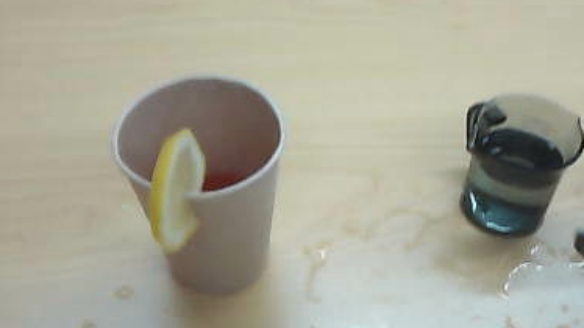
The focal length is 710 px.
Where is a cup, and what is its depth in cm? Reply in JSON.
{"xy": [522, 163], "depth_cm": 37.1}
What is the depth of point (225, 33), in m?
0.503
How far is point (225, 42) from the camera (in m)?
0.497
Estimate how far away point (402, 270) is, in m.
0.388
